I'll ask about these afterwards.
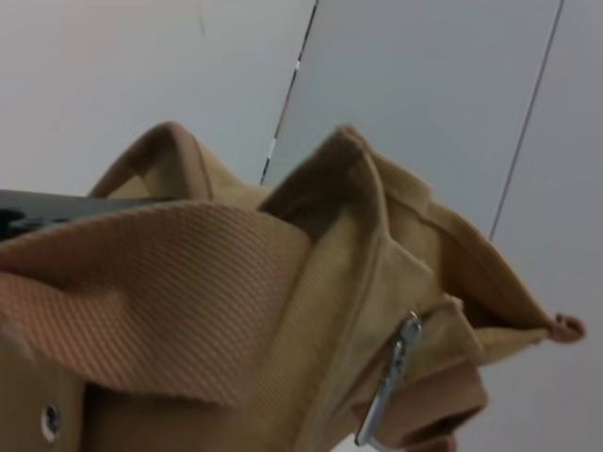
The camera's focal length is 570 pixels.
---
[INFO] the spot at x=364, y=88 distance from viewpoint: 76.2 centimetres
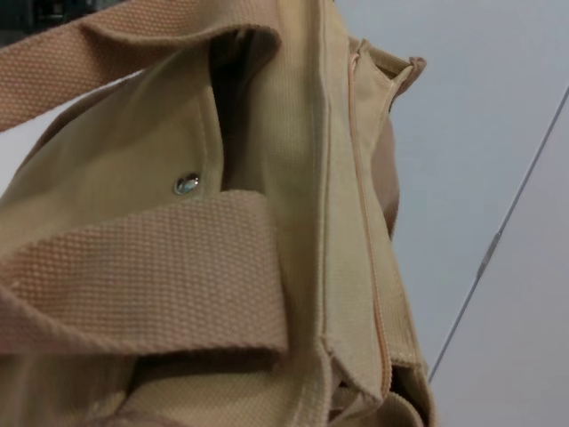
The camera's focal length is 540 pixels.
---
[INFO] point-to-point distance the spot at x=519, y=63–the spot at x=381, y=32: 20.2 centimetres
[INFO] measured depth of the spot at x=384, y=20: 69.9 centimetres
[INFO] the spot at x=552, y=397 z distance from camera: 45.0 centimetres
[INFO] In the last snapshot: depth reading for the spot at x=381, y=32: 69.6 centimetres
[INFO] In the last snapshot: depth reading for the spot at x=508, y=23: 57.3 centimetres
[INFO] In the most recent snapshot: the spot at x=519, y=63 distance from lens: 55.1 centimetres
